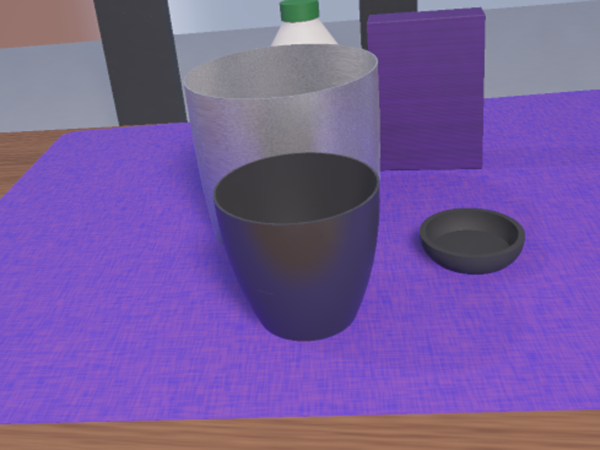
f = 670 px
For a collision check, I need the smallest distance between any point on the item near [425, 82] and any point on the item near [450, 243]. 9.0 cm
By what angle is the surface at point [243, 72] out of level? 90°
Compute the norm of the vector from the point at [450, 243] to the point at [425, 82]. 13.3 cm
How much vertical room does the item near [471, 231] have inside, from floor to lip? 1.2 cm
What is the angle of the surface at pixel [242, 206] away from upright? 6°
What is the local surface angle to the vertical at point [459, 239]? 90°
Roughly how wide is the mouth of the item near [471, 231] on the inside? 5.2 cm
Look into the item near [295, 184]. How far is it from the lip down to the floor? 7.1 cm
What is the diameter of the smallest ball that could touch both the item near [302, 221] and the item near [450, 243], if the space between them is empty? 4.5 cm
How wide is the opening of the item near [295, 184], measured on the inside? 8.2 cm
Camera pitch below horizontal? 29°
